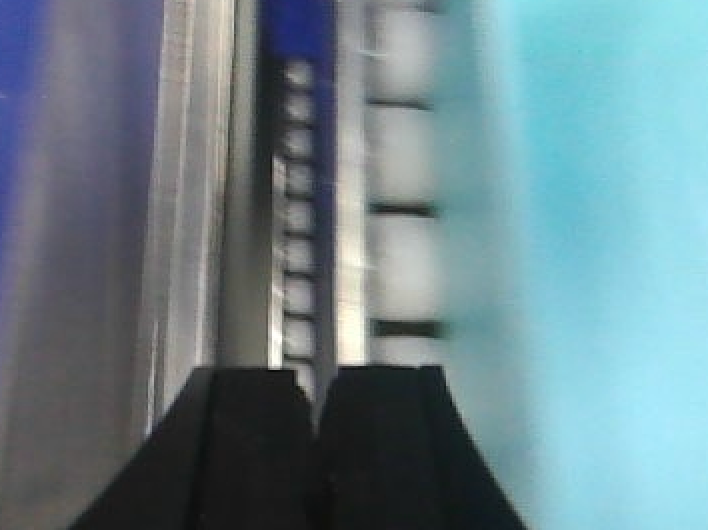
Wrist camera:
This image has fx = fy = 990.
Tell me the distance from the viewpoint to the spot at pixel x=655, y=343. No need to be exact.
Answer: About 27 centimetres.
Distance of the spot at pixel x=659, y=223 relative to the steel rail @ x=163, y=117? No need to be exact.
Answer: About 14 centimetres.
What depth does the camera see the steel rail @ x=163, y=117 at? No need to be exact.
Answer: About 28 centimetres.
Estimate the distance between the camera and the spot at pixel x=475, y=389. No need to be exact.
Answer: About 22 centimetres.
